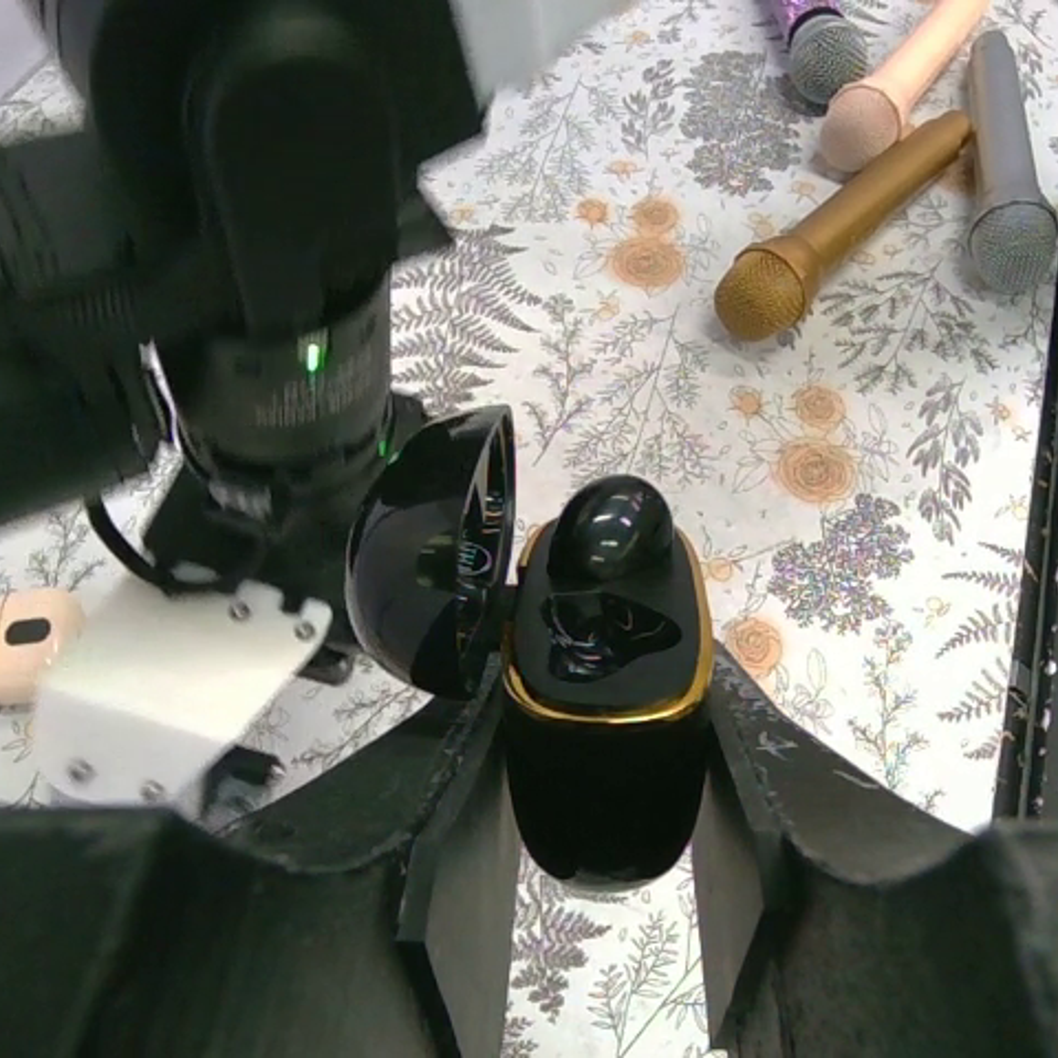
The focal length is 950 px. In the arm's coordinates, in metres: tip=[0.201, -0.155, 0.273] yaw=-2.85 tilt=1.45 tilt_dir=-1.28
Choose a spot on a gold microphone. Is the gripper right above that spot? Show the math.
Gold microphone: pixel (768, 287)
Going straight down, the gripper lands at: (605, 658)
Error right in the picture ≈ 0.076 m
Error up in the picture ≈ 0.315 m
Picture right, in the arm's axes = (cos(yaw), sin(yaw)) = (cos(-2.85), sin(-2.85)) = (-0.958, -0.287)
Picture up, in the arm's axes = (-sin(yaw), cos(yaw)) = (0.287, -0.958)
Move = error right × picture right + error up × picture up = 0.076 × (-0.958, -0.287) + 0.315 × (0.287, -0.958) = (0.018, -0.324) m
New position = tip + move = (0.201, -0.155) + (0.018, -0.324) = (0.219, -0.479) m
Distance to move = √(0.018² + (-0.324)²) = 0.324 m
Lined up (within 0.02 m)? 0.324 ≥ 0.02, so no
